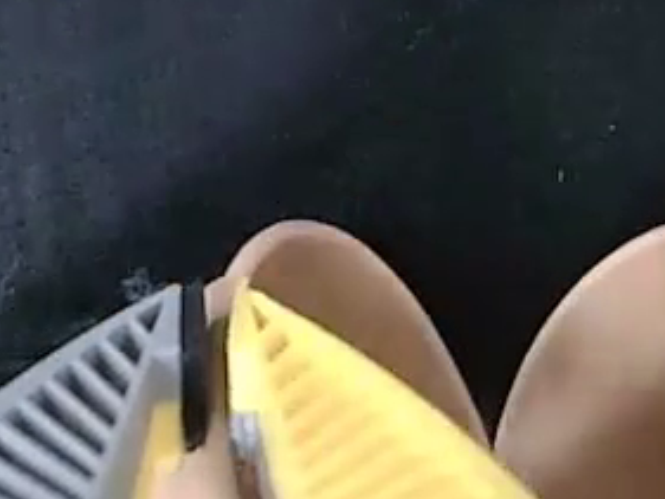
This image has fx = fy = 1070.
(1) Tell me the distance from the viewpoint to point x=491, y=256. Measure in millimetres.
Solution: about 183 mm
(2) Tell me the distance from the viewpoint to point x=155, y=389. Measure in millimetres.
Solution: about 112 mm
(3) Tell me the distance from the viewpoint to point x=112, y=339. Measure in millimetres.
Solution: about 118 mm
(4) Tell me the distance from the viewpoint to point x=341, y=197. Measure in millimetres.
Solution: about 177 mm
(5) Tell me the distance from the viewpoint to point x=3, y=34. Measure in millimetres.
Solution: about 161 mm
